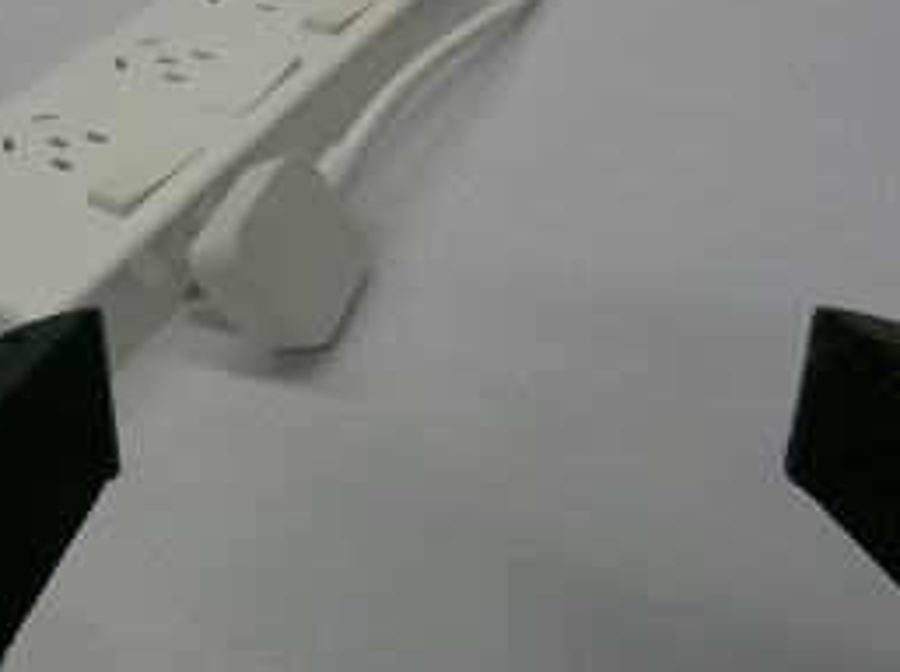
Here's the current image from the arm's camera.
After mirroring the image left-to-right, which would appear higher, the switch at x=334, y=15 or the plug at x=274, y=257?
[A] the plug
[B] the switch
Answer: [B] the switch
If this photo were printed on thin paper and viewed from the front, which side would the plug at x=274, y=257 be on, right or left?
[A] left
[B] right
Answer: [A] left
